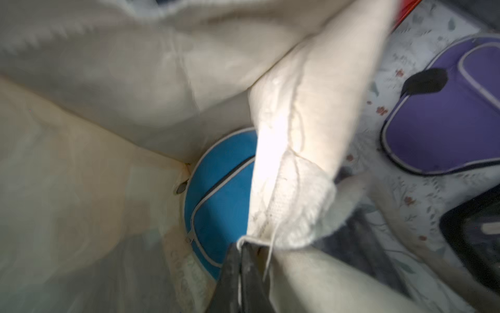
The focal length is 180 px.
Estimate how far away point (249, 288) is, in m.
0.066
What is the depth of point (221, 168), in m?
0.224
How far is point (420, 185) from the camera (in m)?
0.261
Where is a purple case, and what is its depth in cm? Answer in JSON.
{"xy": [438, 130], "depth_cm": 26.4}
